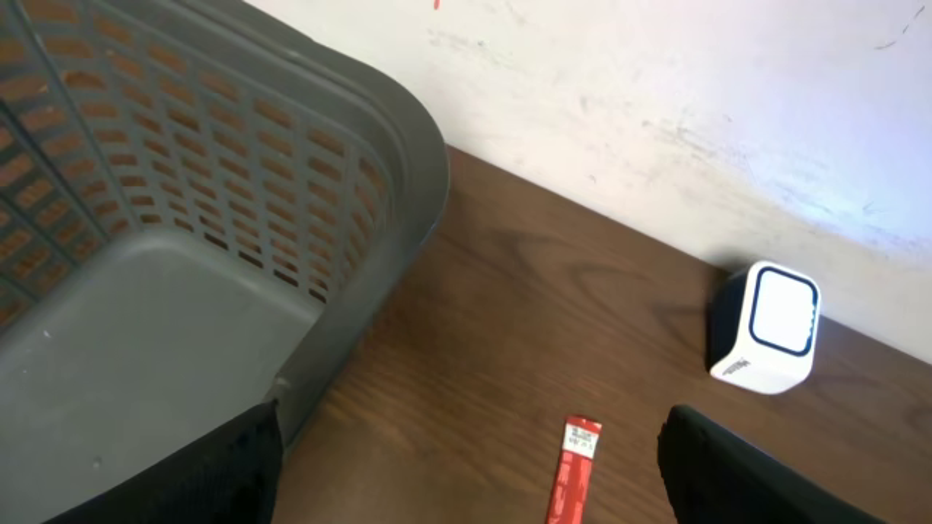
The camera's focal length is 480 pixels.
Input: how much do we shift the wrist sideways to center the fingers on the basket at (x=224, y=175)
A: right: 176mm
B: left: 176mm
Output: B
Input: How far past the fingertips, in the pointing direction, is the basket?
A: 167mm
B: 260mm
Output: B
